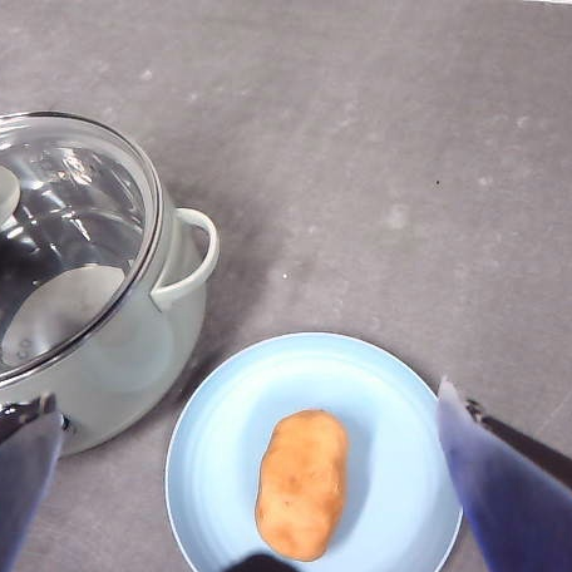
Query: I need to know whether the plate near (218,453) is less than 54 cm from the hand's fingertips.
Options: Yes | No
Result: Yes
